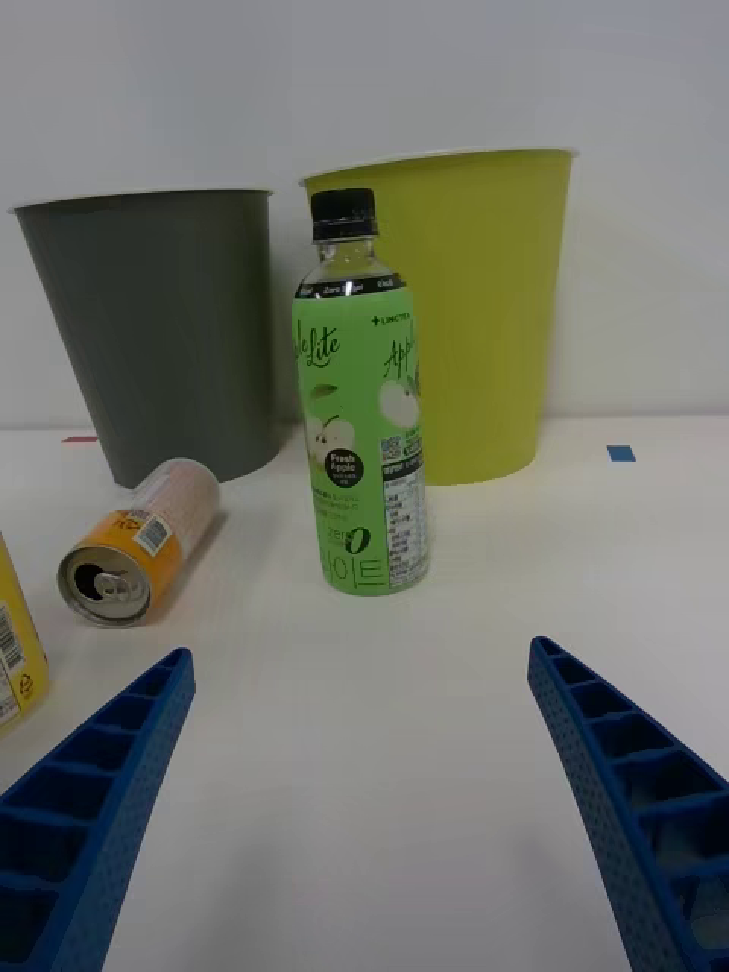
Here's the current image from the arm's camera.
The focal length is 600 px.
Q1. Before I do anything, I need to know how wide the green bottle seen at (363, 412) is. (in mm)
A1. 59

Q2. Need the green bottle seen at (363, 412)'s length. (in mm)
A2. 207

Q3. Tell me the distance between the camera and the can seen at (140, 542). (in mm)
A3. 322

